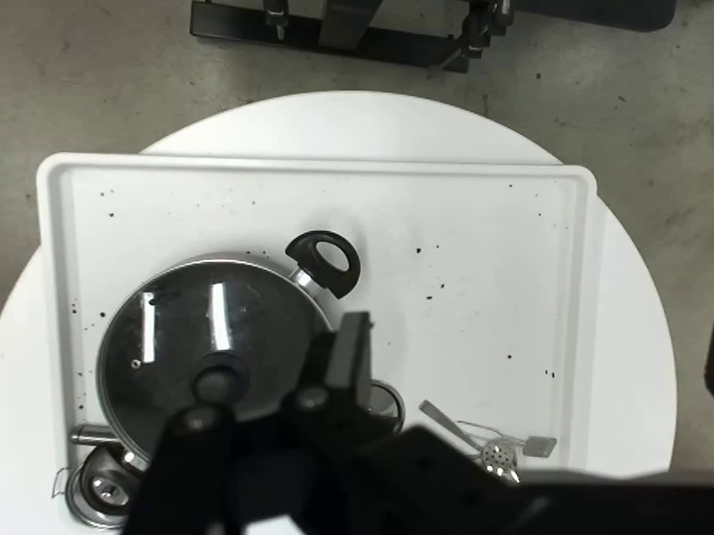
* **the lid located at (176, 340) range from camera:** 0.68 m
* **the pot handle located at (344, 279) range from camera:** 0.67 m
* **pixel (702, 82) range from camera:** 1.66 m
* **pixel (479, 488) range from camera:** 0.08 m
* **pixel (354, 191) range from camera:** 0.78 m
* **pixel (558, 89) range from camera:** 1.63 m
